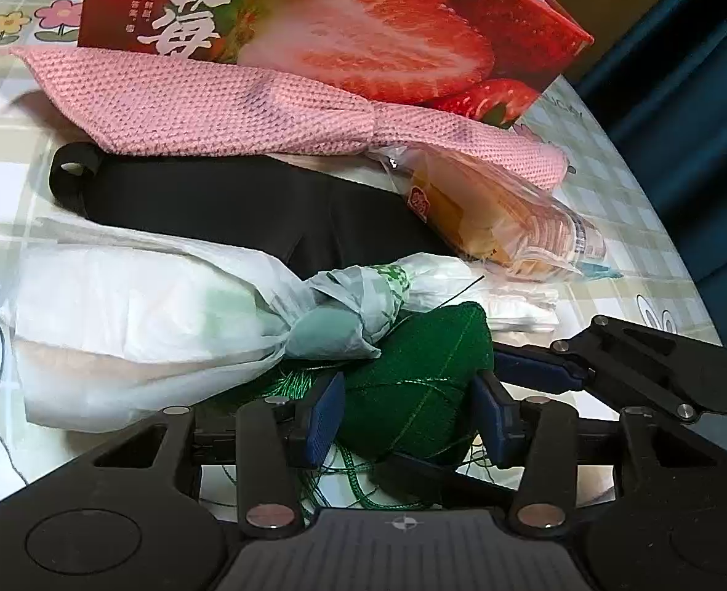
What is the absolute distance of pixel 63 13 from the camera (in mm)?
196

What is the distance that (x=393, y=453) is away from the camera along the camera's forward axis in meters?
0.144

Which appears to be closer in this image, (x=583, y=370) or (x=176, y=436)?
(x=176, y=436)

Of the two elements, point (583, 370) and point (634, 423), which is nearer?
point (634, 423)

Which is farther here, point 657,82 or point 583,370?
point 657,82

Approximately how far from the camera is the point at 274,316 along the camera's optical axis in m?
0.141

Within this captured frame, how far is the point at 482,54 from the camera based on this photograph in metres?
0.232

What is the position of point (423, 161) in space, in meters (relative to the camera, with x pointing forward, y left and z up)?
(0.232, -0.031, 0.070)

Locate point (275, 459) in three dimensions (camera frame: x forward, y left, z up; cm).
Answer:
(8.0, 1.7, -3.0)

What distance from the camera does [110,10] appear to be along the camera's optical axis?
0.157 m

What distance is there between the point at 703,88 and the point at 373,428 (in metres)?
0.706

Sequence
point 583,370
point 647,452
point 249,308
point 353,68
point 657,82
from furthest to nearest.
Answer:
point 657,82 → point 353,68 → point 583,370 → point 249,308 → point 647,452

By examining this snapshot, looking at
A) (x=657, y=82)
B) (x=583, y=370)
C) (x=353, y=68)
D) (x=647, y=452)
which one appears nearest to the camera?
(x=647, y=452)

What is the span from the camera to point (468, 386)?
0.452 ft

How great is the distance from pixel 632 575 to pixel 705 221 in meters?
0.655

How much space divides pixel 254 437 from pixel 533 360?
123 millimetres

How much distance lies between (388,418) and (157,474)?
0.283 feet

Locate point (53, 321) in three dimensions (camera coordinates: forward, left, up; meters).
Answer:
(0.108, 0.088, -0.009)

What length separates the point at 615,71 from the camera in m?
0.679

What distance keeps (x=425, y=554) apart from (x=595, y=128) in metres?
0.616

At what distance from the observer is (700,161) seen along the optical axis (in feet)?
1.629

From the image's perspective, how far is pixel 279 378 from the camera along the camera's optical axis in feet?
0.485

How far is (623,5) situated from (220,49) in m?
0.744
